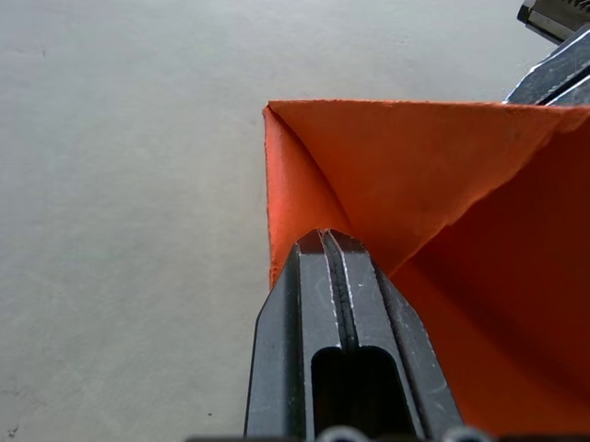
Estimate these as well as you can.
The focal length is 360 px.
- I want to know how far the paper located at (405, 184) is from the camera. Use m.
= 0.079
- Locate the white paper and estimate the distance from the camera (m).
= no white paper in this image
